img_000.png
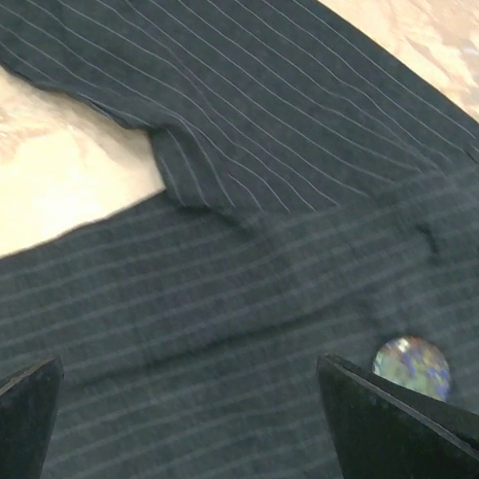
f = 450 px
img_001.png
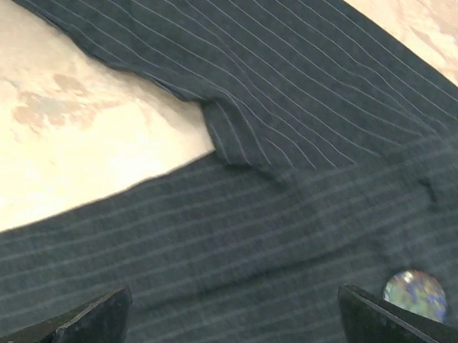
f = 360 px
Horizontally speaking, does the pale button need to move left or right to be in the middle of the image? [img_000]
left
